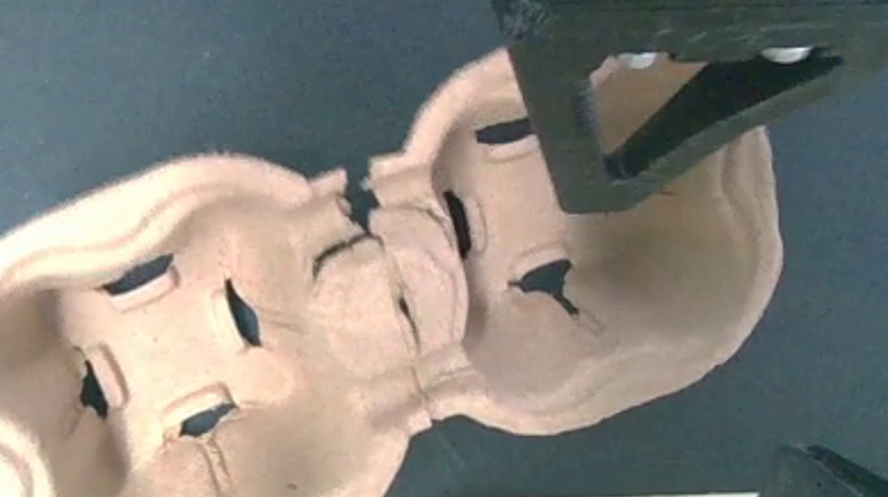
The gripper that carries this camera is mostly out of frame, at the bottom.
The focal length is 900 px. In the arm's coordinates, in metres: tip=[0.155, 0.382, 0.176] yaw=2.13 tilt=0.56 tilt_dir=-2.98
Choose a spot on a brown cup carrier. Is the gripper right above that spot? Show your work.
Brown cup carrier: pixel (190, 368)
Going straight down, the gripper lands at: (208, 333)
Gap right in the picture ≈ -0.004 m
Gap up in the picture ≈ -0.009 m
Picture right, in the arm's axes = (cos(yaw), sin(yaw)) = (cos(2.13), sin(2.13)) = (-0.531, 0.848)
Picture up, in the arm's axes = (-sin(yaw), cos(yaw)) = (-0.848, -0.531)
Move = gap right * picture right + gap up * picture up = -0.004 * (-0.531, 0.848) + (-0.009) * (-0.848, -0.531) = (0.010, 0.001) m
Goal = tip + move = (0.155, 0.382) + (0.010, 0.001) = (0.165, 0.383) m
Length of the move = sqrt(0.010^2 + 0.001^2) = 0.010 m
Lined up (within 0.02 m)? 0.010 < 0.02, so yes
